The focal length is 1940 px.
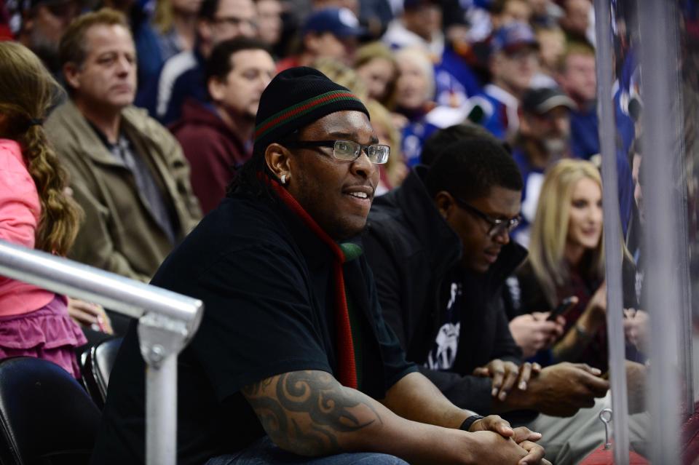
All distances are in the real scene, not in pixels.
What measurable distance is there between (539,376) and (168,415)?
3461 mm

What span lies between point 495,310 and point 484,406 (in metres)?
1.29

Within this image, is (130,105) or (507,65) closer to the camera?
(130,105)

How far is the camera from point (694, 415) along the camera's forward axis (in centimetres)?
474

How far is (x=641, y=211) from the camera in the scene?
3.95 metres

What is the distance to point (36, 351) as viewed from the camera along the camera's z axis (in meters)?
6.09

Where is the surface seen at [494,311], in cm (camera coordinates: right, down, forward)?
(60, 32, 802)

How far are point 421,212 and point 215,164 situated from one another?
3.35 m

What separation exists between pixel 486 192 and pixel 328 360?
7.88ft

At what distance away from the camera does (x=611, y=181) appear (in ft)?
13.1

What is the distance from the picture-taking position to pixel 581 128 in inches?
646

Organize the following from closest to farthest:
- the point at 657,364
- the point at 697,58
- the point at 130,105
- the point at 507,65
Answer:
the point at 657,364, the point at 697,58, the point at 130,105, the point at 507,65

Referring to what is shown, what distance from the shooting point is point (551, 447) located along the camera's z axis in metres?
7.55

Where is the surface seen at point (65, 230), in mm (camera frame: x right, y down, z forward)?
(-937, -7, 6398)

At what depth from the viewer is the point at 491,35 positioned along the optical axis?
19.0 m

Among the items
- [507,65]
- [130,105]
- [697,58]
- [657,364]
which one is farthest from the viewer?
[507,65]

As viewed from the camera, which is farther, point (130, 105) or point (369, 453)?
point (130, 105)

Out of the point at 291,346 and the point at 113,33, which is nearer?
the point at 291,346

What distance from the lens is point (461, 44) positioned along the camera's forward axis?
18672 mm

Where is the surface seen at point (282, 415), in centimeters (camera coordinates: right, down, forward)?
(-16, 44, 462)

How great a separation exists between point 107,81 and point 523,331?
7.71ft

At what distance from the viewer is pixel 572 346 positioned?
9.26 m

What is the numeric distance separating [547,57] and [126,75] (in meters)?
10.2
